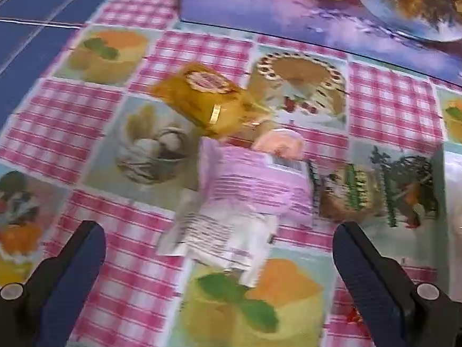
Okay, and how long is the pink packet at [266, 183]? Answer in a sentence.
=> The physical length of the pink packet at [266, 183] comes to roughly 9.5 centimetres.
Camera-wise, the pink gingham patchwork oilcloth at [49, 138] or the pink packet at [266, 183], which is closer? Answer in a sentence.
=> Of the pink gingham patchwork oilcloth at [49, 138] and the pink packet at [266, 183], the camera is closer to the pink packet.
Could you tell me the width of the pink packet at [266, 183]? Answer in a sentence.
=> The real-world width of the pink packet at [266, 183] is close to 4.4 centimetres.
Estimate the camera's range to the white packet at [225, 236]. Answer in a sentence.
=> The z-distance from the camera to the white packet at [225, 236] is 24.3 centimetres.
